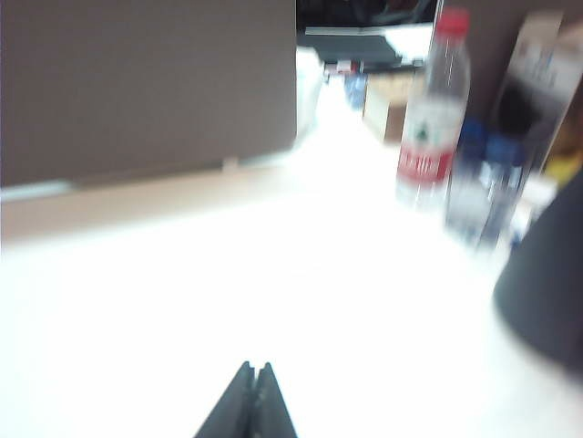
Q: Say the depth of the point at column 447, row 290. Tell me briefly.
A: 0.424 m or so.
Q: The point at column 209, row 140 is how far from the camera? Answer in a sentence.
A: I'd estimate 0.594 m.
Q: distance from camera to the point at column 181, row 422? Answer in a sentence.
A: Its depth is about 0.317 m.
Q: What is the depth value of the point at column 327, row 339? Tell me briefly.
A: Close to 0.377 m.
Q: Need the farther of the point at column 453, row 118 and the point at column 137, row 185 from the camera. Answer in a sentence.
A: The point at column 137, row 185 is farther.
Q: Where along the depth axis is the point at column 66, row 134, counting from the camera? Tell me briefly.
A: Somewhere near 0.533 m.
